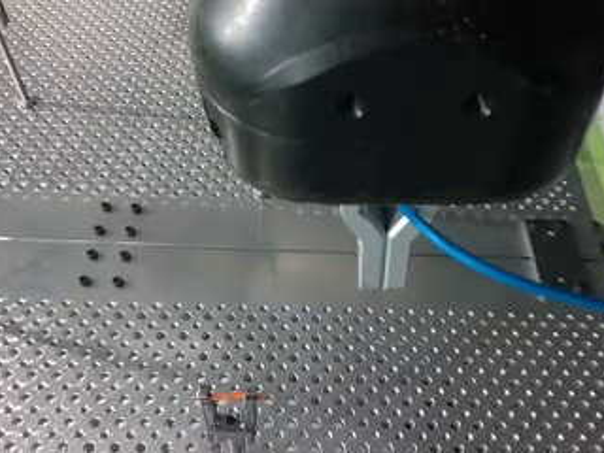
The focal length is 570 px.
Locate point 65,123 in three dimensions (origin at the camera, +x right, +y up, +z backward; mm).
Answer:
(-271, 118, -683)

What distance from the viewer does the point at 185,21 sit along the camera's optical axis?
2.670 ft

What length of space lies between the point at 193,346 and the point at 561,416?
1.097ft

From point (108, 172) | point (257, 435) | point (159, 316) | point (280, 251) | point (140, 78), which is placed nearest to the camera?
point (257, 435)

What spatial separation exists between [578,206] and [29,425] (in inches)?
23.17

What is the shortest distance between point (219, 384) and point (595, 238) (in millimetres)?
430

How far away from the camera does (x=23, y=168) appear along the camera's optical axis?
64.1 centimetres

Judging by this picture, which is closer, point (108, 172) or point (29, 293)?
point (29, 293)

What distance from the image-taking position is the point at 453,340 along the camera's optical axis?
1.751 feet

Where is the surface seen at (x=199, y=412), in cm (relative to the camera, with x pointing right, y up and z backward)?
(-8.6, -15.6, -48.6)

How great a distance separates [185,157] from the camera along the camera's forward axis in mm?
660

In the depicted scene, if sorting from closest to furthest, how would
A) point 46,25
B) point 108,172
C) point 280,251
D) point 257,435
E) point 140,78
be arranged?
point 257,435 → point 280,251 → point 108,172 → point 140,78 → point 46,25

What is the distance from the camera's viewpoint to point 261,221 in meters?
0.609

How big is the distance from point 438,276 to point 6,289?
1.357ft

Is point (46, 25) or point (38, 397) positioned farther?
point (46, 25)

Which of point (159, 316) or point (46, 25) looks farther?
point (46, 25)

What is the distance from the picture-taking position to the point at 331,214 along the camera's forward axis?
621mm

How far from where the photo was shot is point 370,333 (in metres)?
0.537

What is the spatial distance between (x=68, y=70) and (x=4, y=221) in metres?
0.237

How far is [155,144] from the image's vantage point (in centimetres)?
67.0

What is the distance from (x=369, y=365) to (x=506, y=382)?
0.414 feet

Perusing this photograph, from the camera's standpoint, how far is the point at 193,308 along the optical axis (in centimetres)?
54.6

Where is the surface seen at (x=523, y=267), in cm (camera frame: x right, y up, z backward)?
(23.2, -4.2, -58.7)
